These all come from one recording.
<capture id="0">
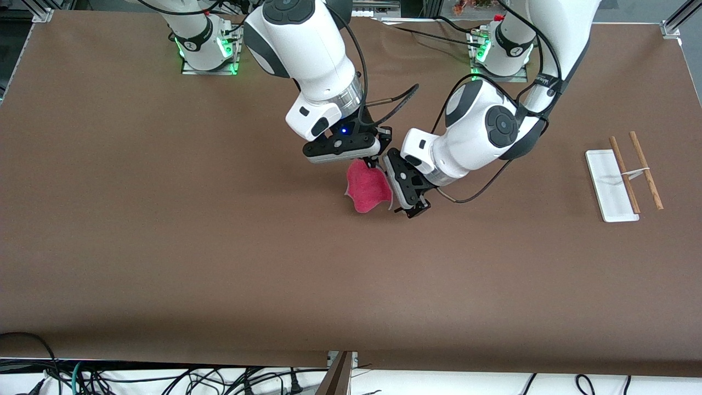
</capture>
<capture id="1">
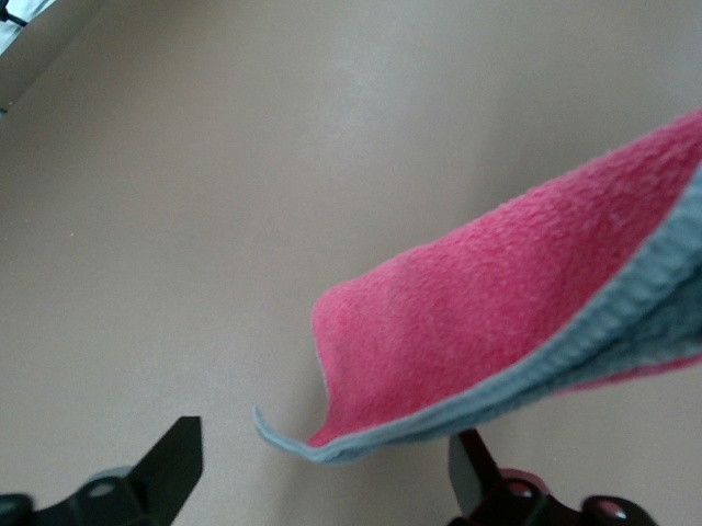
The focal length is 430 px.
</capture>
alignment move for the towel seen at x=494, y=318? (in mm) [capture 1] 57mm right, 47mm up.
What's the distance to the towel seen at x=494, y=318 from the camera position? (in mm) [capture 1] 140mm.
